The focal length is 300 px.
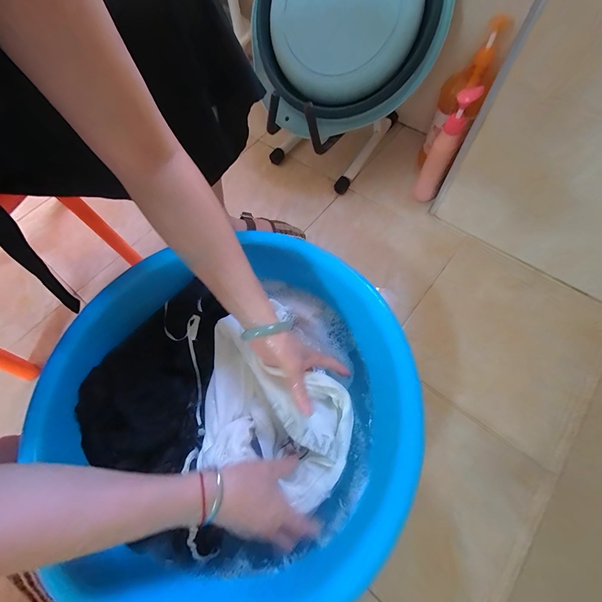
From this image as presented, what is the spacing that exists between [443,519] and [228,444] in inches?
13.54

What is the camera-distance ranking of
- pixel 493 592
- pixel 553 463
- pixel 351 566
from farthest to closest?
pixel 553 463
pixel 493 592
pixel 351 566

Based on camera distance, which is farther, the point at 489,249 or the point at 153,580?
the point at 489,249

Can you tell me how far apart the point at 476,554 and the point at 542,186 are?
63.9 cm

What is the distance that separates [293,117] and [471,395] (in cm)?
65.5

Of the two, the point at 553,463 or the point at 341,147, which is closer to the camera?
the point at 553,463

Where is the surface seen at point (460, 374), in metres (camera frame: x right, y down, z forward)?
(0.291, 0.133, 0.538)

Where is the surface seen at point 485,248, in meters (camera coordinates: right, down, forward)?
(0.391, -0.112, 0.628)

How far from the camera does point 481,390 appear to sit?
525 millimetres

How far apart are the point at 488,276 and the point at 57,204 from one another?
1027 millimetres

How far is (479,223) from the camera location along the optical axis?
0.621 meters

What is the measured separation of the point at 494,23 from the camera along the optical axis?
0.496m

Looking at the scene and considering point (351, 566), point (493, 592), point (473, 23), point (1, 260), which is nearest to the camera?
point (351, 566)

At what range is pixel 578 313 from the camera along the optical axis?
0.571 m

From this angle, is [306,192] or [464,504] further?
[306,192]

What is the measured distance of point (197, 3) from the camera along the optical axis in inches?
11.35

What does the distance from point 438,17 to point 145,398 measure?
2.537ft

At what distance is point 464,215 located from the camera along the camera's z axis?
63.6cm

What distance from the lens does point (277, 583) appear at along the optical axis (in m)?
0.342

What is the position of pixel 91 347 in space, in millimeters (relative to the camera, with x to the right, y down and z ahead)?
(-321, 72, 454)

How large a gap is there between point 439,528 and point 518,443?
18.9cm

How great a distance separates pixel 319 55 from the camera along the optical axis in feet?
1.886

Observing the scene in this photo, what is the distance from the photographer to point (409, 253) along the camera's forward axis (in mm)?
651
